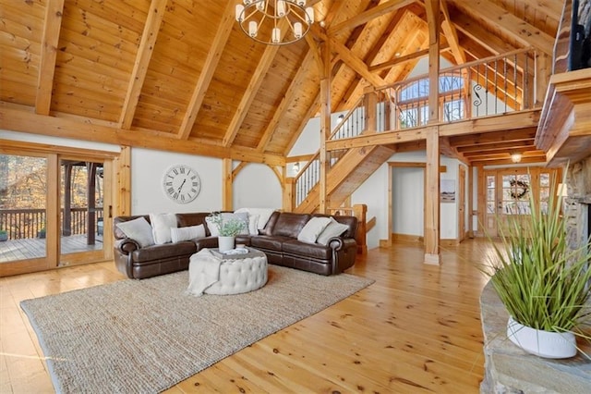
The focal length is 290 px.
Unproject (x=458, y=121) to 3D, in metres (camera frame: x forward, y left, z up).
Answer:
(4.74, -2.67, 1.23)

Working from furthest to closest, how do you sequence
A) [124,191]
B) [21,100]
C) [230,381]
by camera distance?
[124,191], [21,100], [230,381]

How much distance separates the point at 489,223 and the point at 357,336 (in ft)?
26.0

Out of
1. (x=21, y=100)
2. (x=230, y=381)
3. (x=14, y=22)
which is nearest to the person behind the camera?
(x=230, y=381)

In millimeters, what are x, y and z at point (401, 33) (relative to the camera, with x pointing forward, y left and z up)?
(7883, -2886, 4449)

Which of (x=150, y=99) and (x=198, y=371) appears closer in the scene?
(x=198, y=371)

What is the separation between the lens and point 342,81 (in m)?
8.09

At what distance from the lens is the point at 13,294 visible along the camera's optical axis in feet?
11.7

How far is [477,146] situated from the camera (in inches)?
246

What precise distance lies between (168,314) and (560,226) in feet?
10.3

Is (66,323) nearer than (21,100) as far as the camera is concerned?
Yes

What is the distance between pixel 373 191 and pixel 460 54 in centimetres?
351

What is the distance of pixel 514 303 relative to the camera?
1.39 metres

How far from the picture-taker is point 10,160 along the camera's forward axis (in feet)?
14.7

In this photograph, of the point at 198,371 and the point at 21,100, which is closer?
the point at 198,371

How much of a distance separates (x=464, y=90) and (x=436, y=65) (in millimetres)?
2690

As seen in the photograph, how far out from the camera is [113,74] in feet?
16.0

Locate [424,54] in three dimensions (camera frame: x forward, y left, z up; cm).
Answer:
(621, -277, 307)

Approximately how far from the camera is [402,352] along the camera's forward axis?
88.4 inches

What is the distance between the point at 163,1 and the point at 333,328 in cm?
498

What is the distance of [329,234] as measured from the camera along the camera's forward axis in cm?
461

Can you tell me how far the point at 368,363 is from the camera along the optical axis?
2.10 meters

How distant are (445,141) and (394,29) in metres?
3.92
